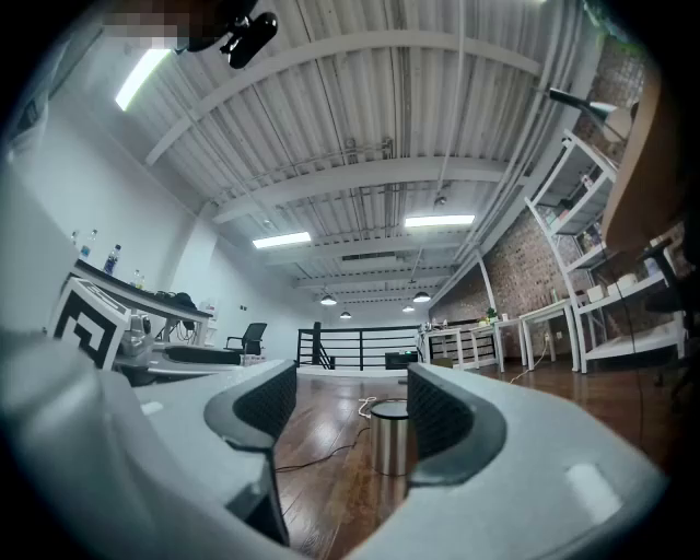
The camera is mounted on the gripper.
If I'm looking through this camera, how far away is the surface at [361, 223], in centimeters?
I'd say 328.9 cm.

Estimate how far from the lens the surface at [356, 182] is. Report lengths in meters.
Close to 2.051 m.

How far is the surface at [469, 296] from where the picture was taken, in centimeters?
That's 401.7 cm.

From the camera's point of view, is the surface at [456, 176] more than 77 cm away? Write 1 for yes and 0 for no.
1

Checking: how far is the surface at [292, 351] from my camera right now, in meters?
Close to 5.061 m.

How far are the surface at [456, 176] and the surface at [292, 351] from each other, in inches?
238.0 in

